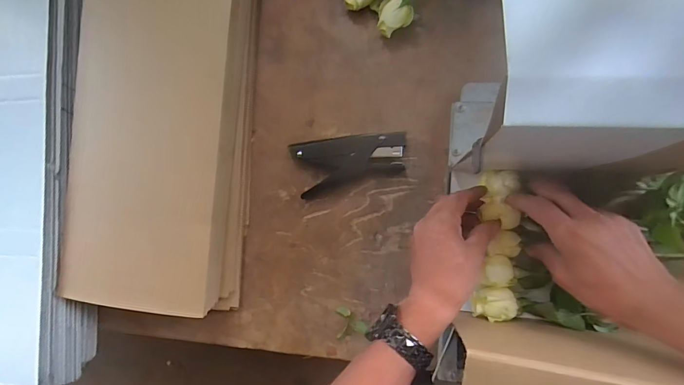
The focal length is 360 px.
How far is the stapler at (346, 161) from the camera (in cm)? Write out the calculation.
Opposite edges: (297, 160), (406, 133)
Real size ≈ 14.9 cm
Size in the image = sqrt((406 - 297)^2 + (160 - 133)^2) = 112 px
Depth = focal length * real size / size in the image = 360 * 14.9 / 112 = 47.9 cm
